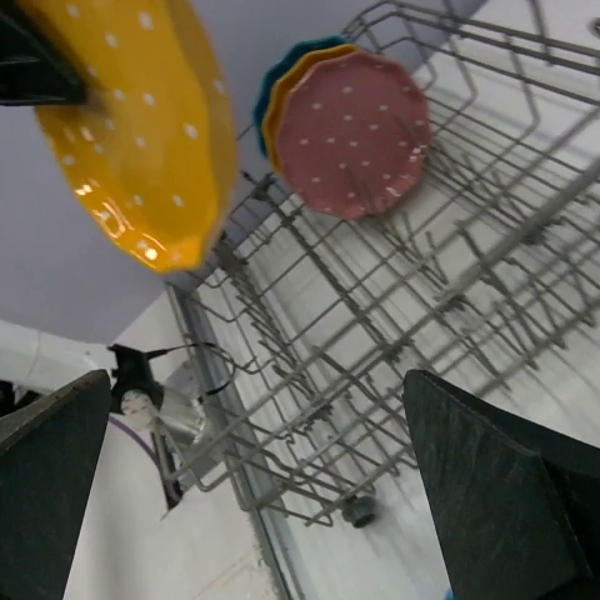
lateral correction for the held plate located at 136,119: left
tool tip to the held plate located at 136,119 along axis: 16 centimetres
